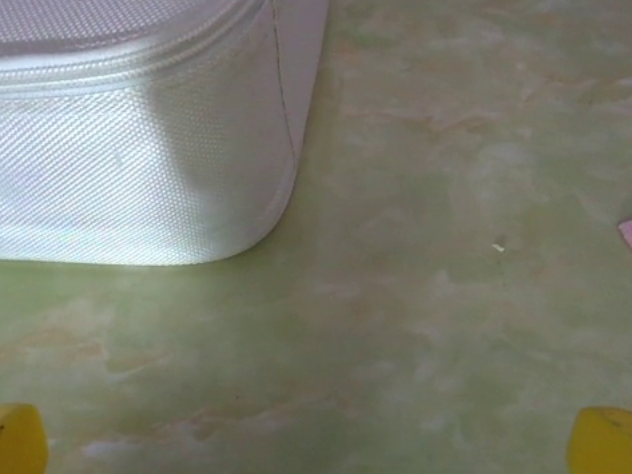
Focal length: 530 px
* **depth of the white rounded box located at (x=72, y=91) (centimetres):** 13.4
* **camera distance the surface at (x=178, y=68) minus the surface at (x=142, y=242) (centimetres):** -4.5
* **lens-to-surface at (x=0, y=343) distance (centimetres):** 18.0
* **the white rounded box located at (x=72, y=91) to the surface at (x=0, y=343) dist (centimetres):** 10.1
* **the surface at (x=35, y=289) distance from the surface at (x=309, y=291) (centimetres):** 10.4
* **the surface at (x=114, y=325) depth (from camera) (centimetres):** 18.3
